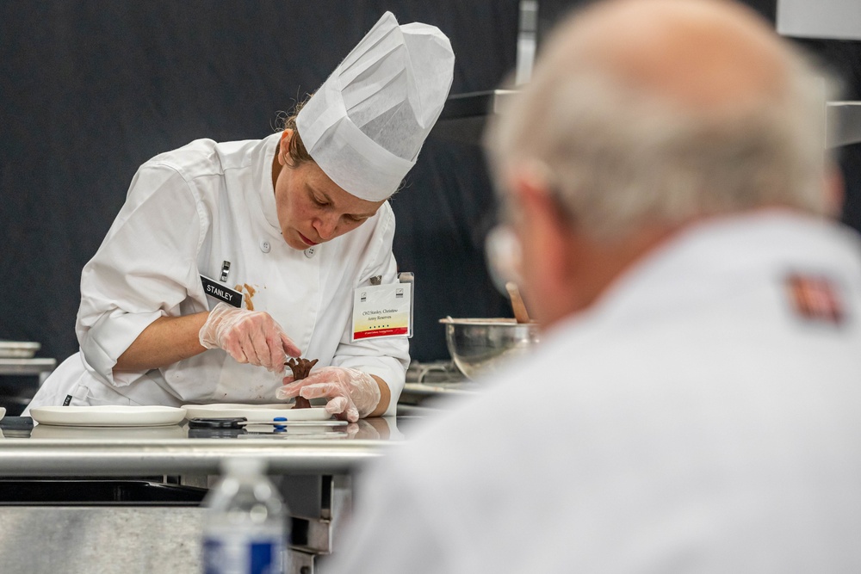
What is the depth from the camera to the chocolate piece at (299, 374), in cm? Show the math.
Edge pixels: (302, 357), (296, 408)
Real size across the line of sight ≈ 7.8 cm
Size in pixels = sqrt((302 - 296)^2 + (408 - 357)^2) = 51 px
Focal length ≈ 2690 px
Depth = focal length * real size / size in pixels = 2690 * 7.8 / 51 = 411.4 cm
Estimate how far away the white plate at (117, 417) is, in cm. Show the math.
Edge pixels: (30, 416), (185, 416)
Real size across the line of sight ≈ 22.2 cm
Size in pixels = 185 - 30 = 155 px
Depth = focal length * real size / size in pixels = 2690 * 22.2 / 155 = 385.3 cm
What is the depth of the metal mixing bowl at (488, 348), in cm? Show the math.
Edge pixels: (445, 338), (538, 340)
Real size across the line of sight ≈ 14.8 cm
Size in pixels = sqrt((538 - 445)^2 + (340 - 338)^2) = 93 px
Depth = focal length * real size / size in pixels = 2690 * 14.8 / 93 = 428.1 cm
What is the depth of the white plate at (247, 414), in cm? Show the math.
Edge pixels: (186, 412), (330, 414)
Real size across the line of sight ≈ 21.2 cm
Size in pixels = sqrt((330 - 186)^2 + (414 - 412)^2) = 144 px
Depth = focal length * real size / size in pixels = 2690 * 21.2 / 144 = 396.0 cm
